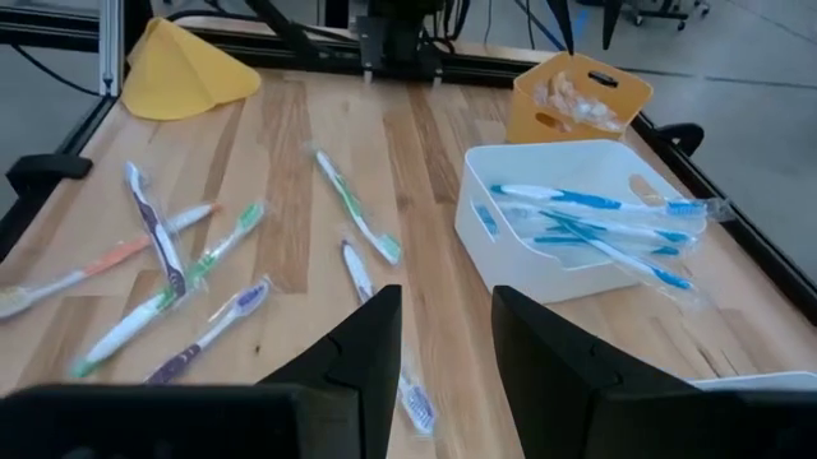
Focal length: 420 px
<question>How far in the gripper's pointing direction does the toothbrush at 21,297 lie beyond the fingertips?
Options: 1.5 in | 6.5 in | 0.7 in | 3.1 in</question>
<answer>6.5 in</answer>
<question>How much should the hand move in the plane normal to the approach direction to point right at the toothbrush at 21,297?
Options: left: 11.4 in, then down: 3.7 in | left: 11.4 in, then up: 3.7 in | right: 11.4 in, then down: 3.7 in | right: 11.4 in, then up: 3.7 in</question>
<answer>left: 11.4 in, then down: 3.7 in</answer>
